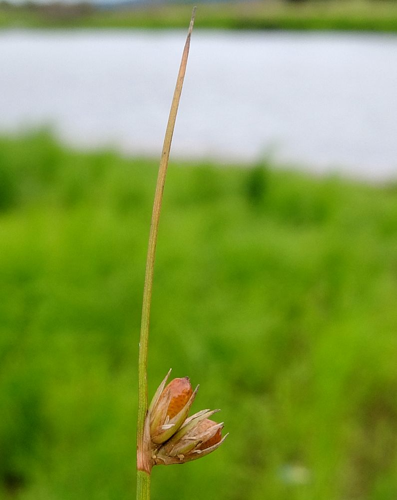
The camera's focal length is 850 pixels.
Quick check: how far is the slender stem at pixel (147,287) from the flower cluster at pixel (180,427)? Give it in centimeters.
1.6 cm
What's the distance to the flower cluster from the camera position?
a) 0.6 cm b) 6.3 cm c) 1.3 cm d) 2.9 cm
b
